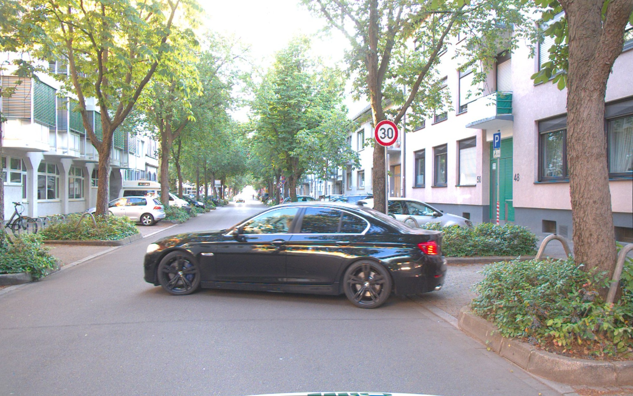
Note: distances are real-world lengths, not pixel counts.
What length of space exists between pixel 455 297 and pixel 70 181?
95.7 ft

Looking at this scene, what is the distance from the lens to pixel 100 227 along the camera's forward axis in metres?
17.2

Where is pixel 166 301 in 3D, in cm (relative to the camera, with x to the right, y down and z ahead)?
(-224, 147, 772)

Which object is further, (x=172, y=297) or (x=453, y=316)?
(x=172, y=297)

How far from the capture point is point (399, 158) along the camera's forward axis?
33232 millimetres

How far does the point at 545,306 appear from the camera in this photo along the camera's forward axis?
518 centimetres

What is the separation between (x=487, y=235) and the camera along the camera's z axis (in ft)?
45.9

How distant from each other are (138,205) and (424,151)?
50.4 ft

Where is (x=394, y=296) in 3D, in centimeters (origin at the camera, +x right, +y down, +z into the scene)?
(101, 135, 743)

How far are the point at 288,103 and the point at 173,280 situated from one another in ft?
91.7

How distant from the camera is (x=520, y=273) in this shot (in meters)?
5.73

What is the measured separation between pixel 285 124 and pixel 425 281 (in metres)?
30.0

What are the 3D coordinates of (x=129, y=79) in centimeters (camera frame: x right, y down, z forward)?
(-680, -389, 1879)

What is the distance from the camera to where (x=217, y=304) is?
7.55m

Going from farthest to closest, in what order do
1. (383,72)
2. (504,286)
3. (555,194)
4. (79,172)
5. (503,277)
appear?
(79,172) → (555,194) → (383,72) → (503,277) → (504,286)

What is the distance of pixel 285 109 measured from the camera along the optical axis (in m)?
35.4

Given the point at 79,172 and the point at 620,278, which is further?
the point at 79,172

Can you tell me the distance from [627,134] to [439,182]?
42.2 ft

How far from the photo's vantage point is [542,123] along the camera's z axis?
16833 mm

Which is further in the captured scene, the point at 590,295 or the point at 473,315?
the point at 473,315

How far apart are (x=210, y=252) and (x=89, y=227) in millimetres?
11229

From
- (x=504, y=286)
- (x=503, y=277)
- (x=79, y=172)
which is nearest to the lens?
(x=504, y=286)

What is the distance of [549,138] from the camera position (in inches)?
684
